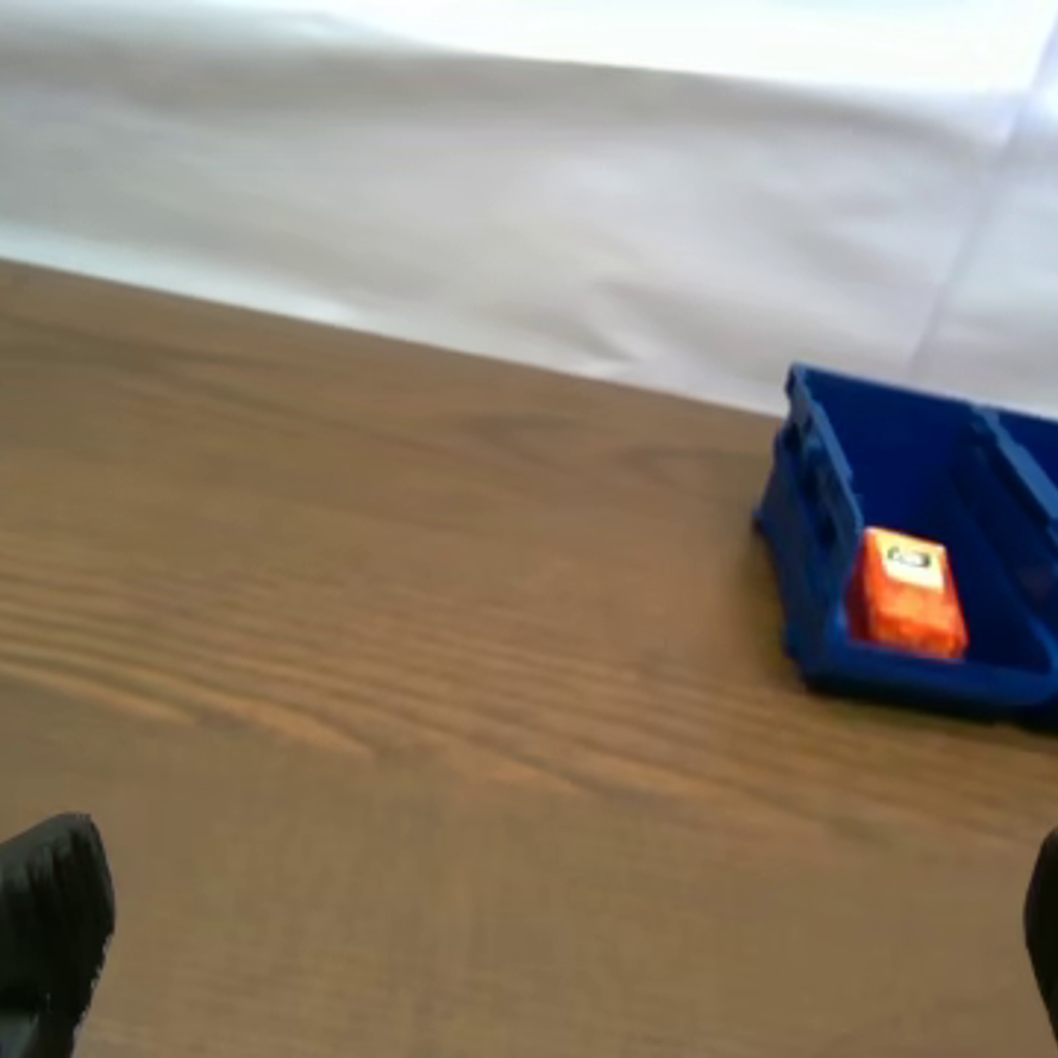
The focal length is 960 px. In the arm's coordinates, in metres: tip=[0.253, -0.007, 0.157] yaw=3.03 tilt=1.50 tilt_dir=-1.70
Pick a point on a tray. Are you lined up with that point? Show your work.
Tray: pixel (809, 559)
Spot straight below the gripper: below the picture
Offset right in the picture ≈ 0.117 m
Offset up in the picture ≈ 0.279 m
Picture right, in the arm's axes = (cos(yaw), sin(yaw)) = (cos(3.03), sin(3.03)) = (-0.994, 0.111)
Picture up, in the arm's axes = (-sin(yaw), cos(yaw)) = (-0.111, -0.994)
Move = offset right * picture right + offset up * picture up = 0.117 * (-0.994, 0.111) + 0.279 * (-0.111, -0.994) = (-0.147, -0.264) m
Target = tip + move = (0.253, -0.007) + (-0.147, -0.264) = (0.106, -0.271) m
Length of the move = sqrt((-0.147)^2 + (-0.264)^2) = 0.302 m
Lined up (within 0.02 m)? 0.302 >= 0.02, so no
